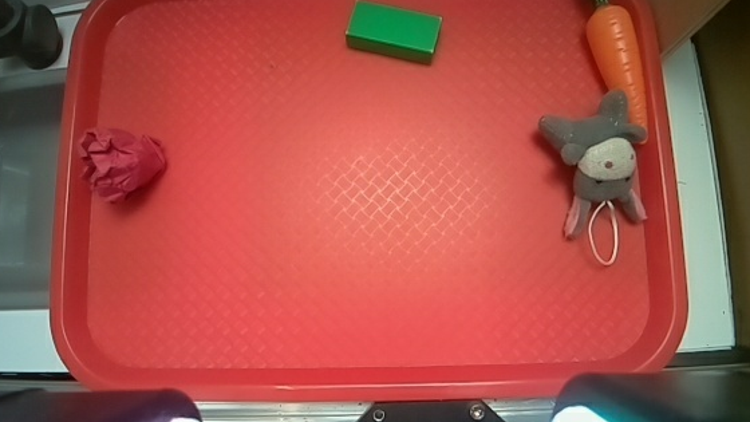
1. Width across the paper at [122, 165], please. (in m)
0.052 m
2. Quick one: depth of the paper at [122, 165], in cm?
26.9 cm
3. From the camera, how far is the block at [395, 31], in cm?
30.1 cm
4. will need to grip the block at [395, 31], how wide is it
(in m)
0.034 m
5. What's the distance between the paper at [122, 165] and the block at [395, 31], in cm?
20.1 cm
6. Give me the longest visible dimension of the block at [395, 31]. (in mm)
63 mm
